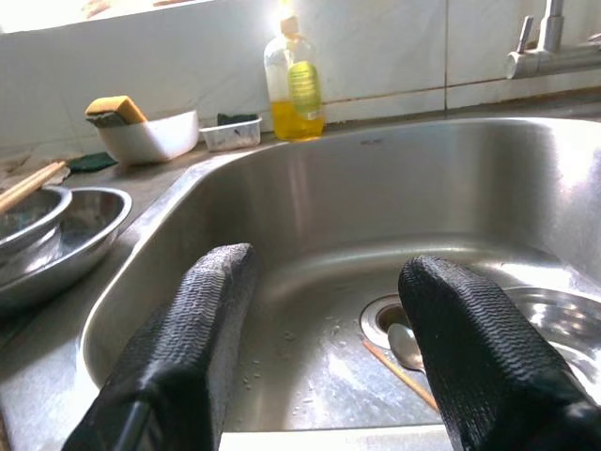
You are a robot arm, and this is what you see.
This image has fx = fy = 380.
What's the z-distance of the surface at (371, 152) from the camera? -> approx. 50.6 centimetres
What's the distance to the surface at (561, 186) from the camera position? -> approx. 42.5 centimetres
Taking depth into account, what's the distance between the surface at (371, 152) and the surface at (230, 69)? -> approx. 22.3 centimetres
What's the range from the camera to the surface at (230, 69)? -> approx. 52.1 centimetres
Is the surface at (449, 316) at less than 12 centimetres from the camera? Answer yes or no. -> yes
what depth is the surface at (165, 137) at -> approx. 45.6 centimetres
